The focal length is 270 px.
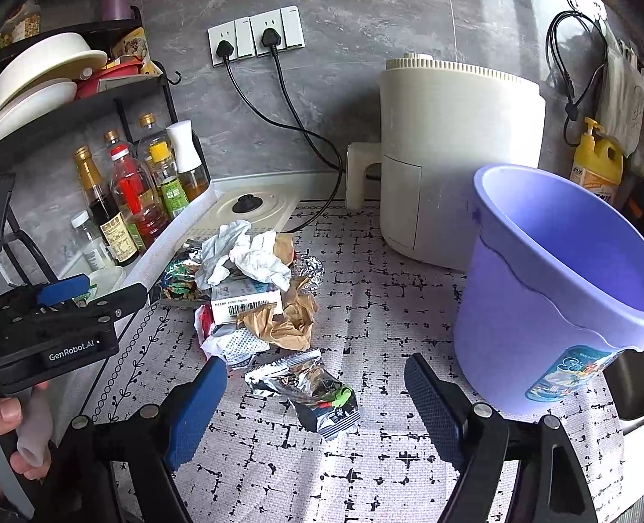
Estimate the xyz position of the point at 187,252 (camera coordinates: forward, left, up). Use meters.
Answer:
(0.319, 0.174, 0.014)

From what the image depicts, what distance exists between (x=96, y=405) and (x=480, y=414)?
37.2cm

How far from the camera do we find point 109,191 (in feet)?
1.201

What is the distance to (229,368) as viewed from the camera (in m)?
0.246

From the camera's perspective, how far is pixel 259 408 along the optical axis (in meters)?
0.213

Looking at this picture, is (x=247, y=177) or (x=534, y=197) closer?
(x=534, y=197)

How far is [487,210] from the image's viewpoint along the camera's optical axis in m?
0.132

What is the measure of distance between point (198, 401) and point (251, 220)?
0.374 m

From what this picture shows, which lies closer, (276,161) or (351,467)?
(351,467)

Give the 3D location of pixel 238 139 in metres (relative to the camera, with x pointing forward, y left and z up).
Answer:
(0.494, 0.168, 0.253)

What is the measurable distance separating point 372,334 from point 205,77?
544mm

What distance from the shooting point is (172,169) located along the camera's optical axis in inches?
17.17

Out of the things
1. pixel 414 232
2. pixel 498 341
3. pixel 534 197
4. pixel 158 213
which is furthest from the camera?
pixel 158 213

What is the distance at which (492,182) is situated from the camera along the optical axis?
0.600 ft

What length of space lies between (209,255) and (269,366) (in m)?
0.163

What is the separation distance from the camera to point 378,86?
392 millimetres

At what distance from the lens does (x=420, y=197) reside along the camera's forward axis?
286 mm

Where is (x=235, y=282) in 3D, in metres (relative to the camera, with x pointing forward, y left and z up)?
(0.265, 0.088, -0.021)

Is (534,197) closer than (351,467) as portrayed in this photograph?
No

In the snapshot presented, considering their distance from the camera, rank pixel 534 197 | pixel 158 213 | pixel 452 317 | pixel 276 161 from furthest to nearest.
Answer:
pixel 276 161 > pixel 158 213 > pixel 452 317 > pixel 534 197

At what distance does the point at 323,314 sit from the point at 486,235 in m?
0.203

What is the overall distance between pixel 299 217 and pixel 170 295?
0.859 ft

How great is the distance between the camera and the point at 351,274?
346 mm
